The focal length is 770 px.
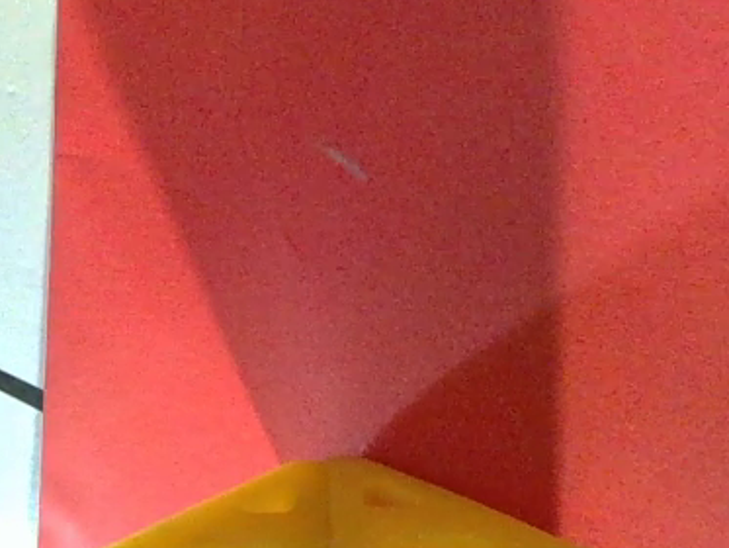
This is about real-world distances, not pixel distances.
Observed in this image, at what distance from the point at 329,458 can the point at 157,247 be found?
0.118 ft

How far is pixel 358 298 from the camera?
8.9 cm

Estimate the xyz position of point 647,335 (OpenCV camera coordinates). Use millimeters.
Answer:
(26, 6, 73)

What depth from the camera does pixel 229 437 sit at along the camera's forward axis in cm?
10.4

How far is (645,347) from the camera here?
7.4 centimetres

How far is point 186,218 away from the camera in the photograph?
9.9 cm

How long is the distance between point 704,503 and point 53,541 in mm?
105

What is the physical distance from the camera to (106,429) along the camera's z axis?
11.7cm

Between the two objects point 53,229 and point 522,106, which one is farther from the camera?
point 53,229

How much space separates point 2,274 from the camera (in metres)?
0.12

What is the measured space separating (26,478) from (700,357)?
0.11 metres

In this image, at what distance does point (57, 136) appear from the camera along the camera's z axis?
0.356 feet

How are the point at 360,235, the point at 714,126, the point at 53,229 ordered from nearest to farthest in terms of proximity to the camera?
1. the point at 714,126
2. the point at 360,235
3. the point at 53,229

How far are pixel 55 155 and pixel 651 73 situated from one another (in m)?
0.08

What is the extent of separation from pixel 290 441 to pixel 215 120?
4.1 cm

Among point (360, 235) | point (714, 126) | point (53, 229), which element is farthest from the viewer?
point (53, 229)

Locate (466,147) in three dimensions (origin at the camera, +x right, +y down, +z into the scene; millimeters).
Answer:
(10, -13, 78)

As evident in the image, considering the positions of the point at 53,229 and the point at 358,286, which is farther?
the point at 53,229

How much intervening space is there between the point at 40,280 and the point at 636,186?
0.09 meters

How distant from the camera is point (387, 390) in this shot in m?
0.09

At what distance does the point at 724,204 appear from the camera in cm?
6.8

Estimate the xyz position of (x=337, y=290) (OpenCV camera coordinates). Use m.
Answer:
(-0.003, 0.002, 0.090)
